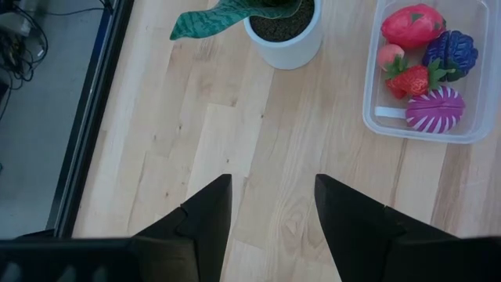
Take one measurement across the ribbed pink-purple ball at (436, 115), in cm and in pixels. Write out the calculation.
Real size: about 4.8 cm
Edge pixels: (427, 93), (444, 132)
Apparent size = sqrt((444 - 427)^2 + (132 - 93)^2) = 43 px
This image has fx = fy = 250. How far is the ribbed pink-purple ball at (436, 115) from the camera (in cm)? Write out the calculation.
Distance from the camera = focal length * real size / apparent size = 250 * 4.8 / 43 = 27.9 cm
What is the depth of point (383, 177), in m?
0.322
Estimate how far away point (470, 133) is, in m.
0.289
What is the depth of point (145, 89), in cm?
44.5
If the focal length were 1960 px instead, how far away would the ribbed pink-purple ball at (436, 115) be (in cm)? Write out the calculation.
Distance from the camera = focal length * real size / apparent size = 1960 * 4.8 / 43 = 218.8 cm
